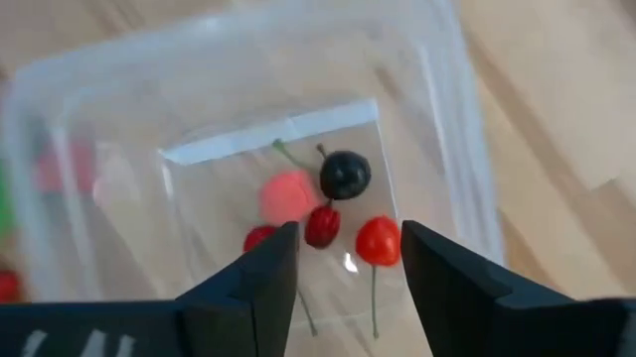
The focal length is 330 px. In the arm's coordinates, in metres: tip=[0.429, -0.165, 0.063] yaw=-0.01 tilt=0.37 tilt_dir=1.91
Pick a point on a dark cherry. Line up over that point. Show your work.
Dark cherry: pixel (346, 174)
Going straight down, the gripper lands at: (358, 214)
Error right in the image ~ -0.006 m
Error up in the image ~ 0.022 m
Image right, in the arm's axes = (cos(yaw), sin(yaw)) = (cos(-0.01), sin(-0.01)) = (1.000, -0.010)
Image up, in the arm's axes = (-sin(yaw), cos(yaw)) = (0.010, 1.000)
Move = error right * image right + error up * image up = -0.006 * (1.000, -0.010) + 0.022 * (0.010, 1.000) = (-0.006, 0.022) m
New position = tip + move = (0.429, -0.165) + (-0.006, 0.022) = (0.423, -0.143) m
Length of the move = sqrt((-0.006)**2 + 0.022**2) = 0.023 m
Lined up to begin with (within 0.02 m)? 0.023 >= 0.02, so no
